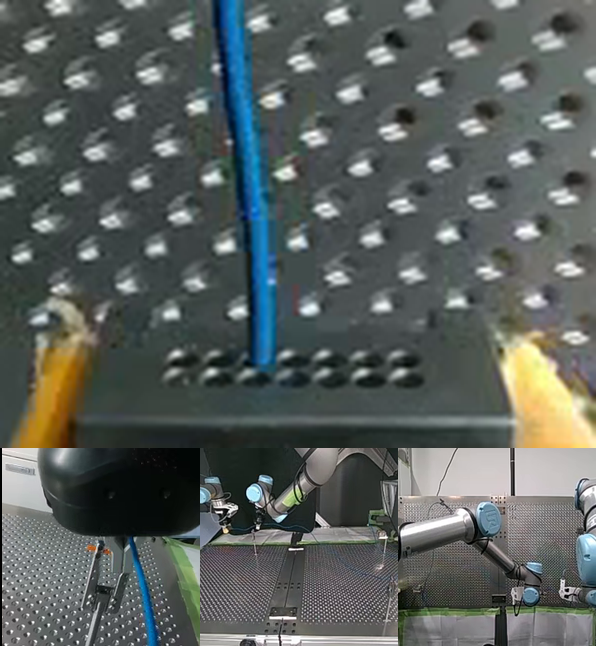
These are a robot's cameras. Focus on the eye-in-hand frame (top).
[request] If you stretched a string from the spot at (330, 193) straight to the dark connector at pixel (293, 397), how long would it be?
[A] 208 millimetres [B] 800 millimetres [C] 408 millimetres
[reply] A
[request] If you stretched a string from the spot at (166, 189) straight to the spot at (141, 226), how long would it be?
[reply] 13 millimetres
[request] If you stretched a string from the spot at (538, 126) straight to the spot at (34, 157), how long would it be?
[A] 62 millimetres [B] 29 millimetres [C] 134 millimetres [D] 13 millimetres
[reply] C
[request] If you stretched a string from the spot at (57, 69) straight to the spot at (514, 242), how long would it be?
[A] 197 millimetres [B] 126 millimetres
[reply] B
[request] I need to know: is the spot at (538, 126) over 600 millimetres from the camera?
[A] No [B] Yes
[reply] A
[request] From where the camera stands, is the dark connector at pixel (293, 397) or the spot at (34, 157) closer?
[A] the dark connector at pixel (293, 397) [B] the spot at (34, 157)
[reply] A
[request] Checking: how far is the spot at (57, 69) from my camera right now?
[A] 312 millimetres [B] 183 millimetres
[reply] A
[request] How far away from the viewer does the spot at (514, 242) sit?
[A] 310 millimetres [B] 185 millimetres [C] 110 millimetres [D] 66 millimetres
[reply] A
